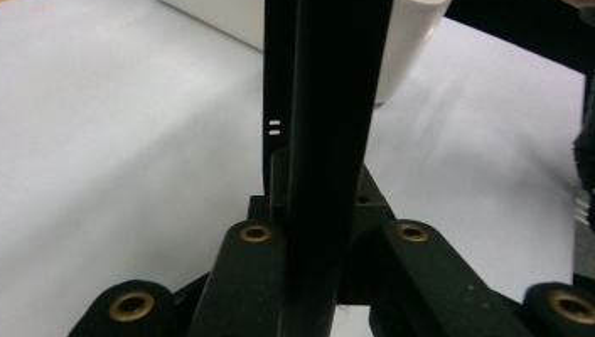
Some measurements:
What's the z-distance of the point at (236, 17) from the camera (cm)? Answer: 31.9 cm, roughly.
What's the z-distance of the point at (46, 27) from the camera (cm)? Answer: 30.4 cm, roughly.
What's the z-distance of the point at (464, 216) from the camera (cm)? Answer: 25.4 cm, roughly.
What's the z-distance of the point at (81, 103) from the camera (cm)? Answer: 25.4 cm, roughly.
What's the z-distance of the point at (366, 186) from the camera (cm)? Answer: 10.1 cm, roughly.
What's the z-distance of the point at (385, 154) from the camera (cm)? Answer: 27.9 cm, roughly.
